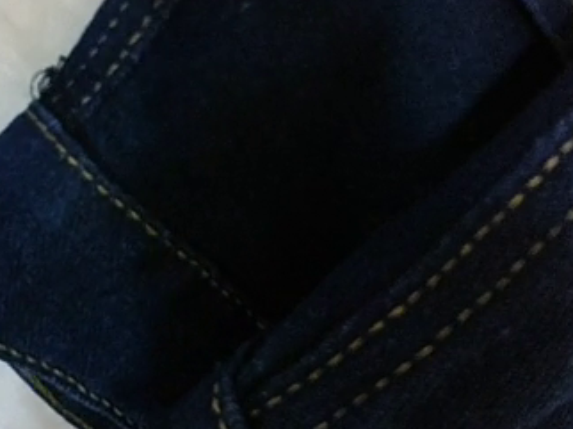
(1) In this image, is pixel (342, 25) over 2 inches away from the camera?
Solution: yes
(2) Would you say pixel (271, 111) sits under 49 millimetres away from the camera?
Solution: no
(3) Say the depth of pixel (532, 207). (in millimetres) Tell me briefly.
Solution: From the viewpoint of this photo, pixel (532, 207) is 71 millimetres away.
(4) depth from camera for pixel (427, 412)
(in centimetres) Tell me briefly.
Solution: Pixel (427, 412) lies at roughly 7.2 centimetres from the camera.
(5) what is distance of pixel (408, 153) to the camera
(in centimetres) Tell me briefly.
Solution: Pixel (408, 153) is at a depth of 10.1 centimetres.
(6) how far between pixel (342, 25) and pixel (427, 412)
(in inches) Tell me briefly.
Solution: As the crow flies, pixel (342, 25) to pixel (427, 412) is 2.4 inches.
